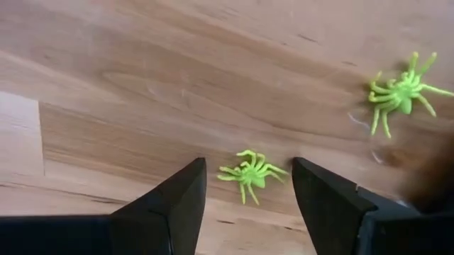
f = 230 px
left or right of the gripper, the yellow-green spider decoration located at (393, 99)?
right
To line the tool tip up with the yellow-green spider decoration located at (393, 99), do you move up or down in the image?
up
